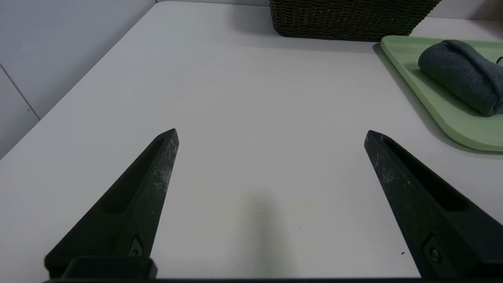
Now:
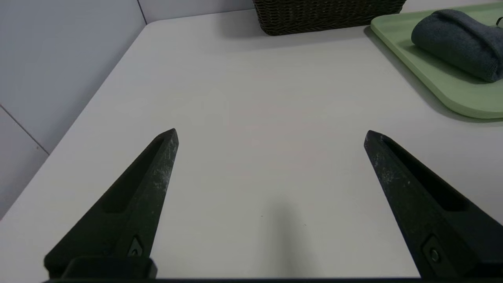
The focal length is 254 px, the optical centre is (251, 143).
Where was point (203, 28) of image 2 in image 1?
[214, 17]
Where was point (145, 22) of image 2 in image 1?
[155, 1]
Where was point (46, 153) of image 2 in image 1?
[37, 117]
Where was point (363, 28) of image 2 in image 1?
[372, 44]
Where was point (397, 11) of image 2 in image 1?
[407, 34]
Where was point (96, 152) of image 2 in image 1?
[91, 124]
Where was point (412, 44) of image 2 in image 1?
[418, 68]
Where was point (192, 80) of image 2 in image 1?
[198, 67]
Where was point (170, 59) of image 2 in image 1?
[178, 43]
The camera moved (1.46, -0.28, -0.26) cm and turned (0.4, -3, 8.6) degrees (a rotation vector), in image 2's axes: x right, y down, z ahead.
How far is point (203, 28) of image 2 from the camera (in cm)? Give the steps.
Same point in image 1: (214, 17)
Lens distortion: small
With the camera's turn undone = (214, 17) rotated by (-0.4, 3, -8.6) degrees = (210, 26)
Disparity in x = 210 − 203 = 7 px, too small to triangulate
Depth by eye ≈ 49.9 cm
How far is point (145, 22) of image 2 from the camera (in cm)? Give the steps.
Same point in image 1: (155, 1)
Lens distortion: small
With the camera's turn undone = (155, 1) rotated by (-0.4, 3, -8.6) degrees = (151, 21)
Disparity in x = 151 − 145 = 6 px, too small to triangulate
Depth by eye ≈ 57.1 cm
